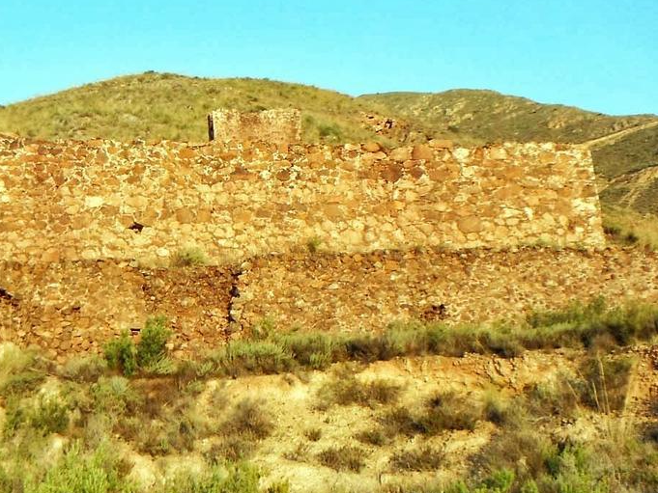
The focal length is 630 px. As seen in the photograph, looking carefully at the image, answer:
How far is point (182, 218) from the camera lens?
11.4 meters

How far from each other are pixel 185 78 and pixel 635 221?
28.0m

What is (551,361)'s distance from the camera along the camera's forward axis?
8963mm

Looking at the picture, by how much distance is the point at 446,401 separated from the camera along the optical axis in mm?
8286

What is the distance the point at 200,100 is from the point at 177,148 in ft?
69.1

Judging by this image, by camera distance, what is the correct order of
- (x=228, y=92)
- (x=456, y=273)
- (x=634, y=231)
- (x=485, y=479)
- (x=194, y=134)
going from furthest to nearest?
1. (x=228, y=92)
2. (x=194, y=134)
3. (x=634, y=231)
4. (x=456, y=273)
5. (x=485, y=479)

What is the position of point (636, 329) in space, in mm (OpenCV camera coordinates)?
(4174, 1171, 9355)

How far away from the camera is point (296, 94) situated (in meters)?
35.4

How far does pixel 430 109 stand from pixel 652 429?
57.7m

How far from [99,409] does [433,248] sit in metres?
6.65

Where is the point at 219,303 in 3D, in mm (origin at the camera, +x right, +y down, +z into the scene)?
(-1837, 953, 10342)

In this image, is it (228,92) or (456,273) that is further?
(228,92)

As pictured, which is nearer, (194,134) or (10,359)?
(10,359)

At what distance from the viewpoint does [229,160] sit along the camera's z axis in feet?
38.7

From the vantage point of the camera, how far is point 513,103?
57.8 meters

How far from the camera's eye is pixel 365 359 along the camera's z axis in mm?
9229

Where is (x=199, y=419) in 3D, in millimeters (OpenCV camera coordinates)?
(-1669, 2229, 7843)

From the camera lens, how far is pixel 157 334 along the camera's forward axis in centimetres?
948

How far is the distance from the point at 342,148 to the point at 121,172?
13.7 feet

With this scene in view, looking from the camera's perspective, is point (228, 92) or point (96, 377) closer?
point (96, 377)

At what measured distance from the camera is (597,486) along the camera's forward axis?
4242 millimetres

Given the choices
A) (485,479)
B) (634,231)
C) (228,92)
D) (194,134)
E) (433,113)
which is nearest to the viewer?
(485,479)

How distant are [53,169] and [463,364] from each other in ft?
25.2
